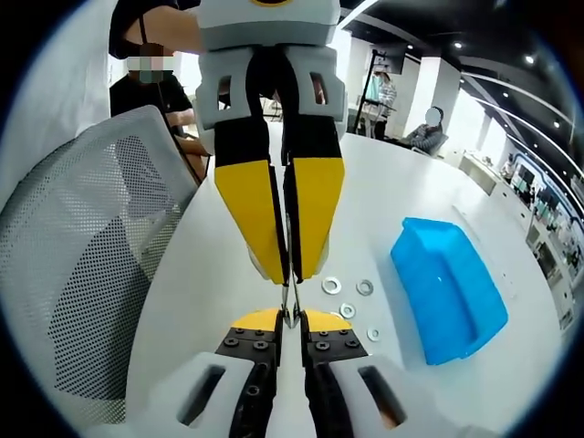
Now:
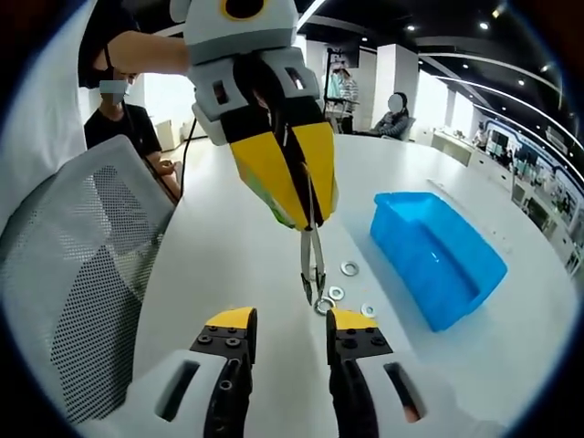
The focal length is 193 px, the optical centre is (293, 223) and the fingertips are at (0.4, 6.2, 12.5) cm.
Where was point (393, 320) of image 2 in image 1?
[395, 347]
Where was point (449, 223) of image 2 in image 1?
[466, 259]
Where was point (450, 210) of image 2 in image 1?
[470, 246]
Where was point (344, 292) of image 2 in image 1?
[355, 311]
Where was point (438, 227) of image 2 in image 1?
[455, 262]
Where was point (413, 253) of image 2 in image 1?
[427, 283]
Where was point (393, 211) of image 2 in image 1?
[418, 237]
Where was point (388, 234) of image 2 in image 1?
[408, 259]
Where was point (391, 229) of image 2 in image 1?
[411, 255]
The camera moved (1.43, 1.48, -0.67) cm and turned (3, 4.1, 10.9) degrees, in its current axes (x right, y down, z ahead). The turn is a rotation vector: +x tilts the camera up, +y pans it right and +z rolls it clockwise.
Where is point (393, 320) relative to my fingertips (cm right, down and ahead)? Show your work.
In image 1: (395, 347)
Lens distortion: too large to triangulate
Depth ≈ 13.9 cm
Right of the camera ≈ 8.9 cm
Down from the camera ≈ 8.7 cm
Offset = (right, down, depth) - fingertips = (8.9, 8.7, 13.9) - (0.4, 6.2, 12.5) = (8.5, 2.5, 1.4) cm
If I closed now, would that point be between the fingertips? no
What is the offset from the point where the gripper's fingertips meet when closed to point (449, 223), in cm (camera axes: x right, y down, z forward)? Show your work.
In image 1: (466, 259)
Lens distortion: noticeable, but triangulation still works here
Without the rotation = (466, 259) rotated by (-3, -4.1, -10.9) degrees = (448, 237)
Parallax in y = 237 - 223 = 14 px
Pixels from centre = 237 - 223 = 14 px
Depth = (focal length * move down - pixels from centre * move ahead) / parallax = (193 * 1.48 - 14 * (-0.67)) / 14 = (285.64 - (-9.38)) / 14 = 295.02 / 14 = 21.1 cm
Right of the camera ≈ 22.5 cm
Down from the camera ≈ 0.0 cm
Offset = (right, down, depth) - fingertips = (22.5, 0.0, 21.1) - (0.4, 6.2, 12.5) = (22.1, -6.2, 8.6) cm
If I closed now, would that point be between the fingertips? no
